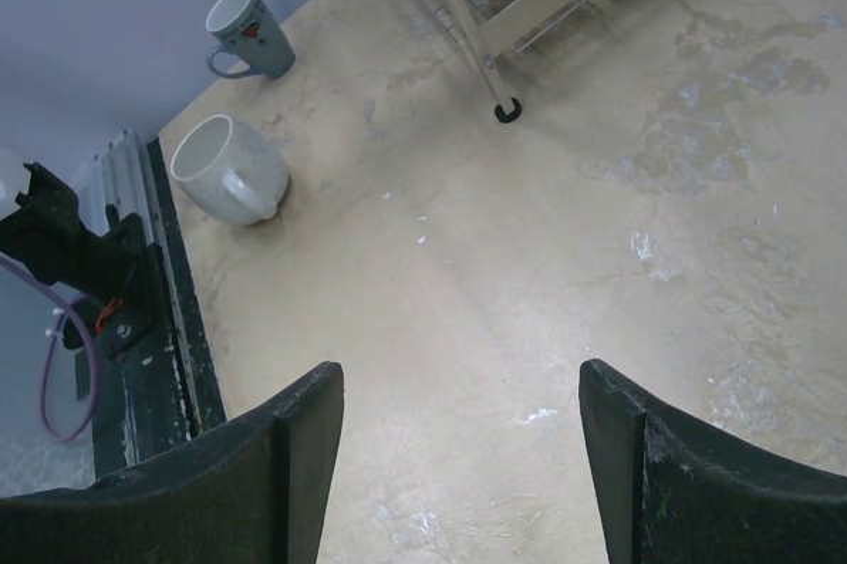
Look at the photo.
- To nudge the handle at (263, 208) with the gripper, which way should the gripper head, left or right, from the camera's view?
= left
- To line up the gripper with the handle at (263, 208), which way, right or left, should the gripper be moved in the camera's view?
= left
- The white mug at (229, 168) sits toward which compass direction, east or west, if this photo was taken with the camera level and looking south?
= east
